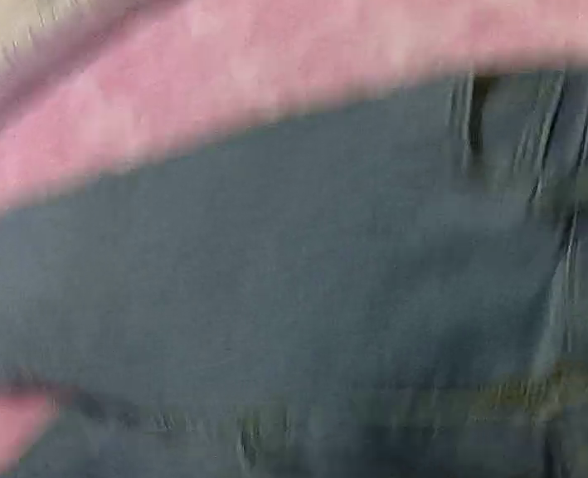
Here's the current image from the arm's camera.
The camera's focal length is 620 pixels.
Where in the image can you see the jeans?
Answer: [294, 273]
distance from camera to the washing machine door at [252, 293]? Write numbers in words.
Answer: not found
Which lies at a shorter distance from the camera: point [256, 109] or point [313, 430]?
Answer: point [313, 430]
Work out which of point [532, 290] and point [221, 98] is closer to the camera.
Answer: point [532, 290]
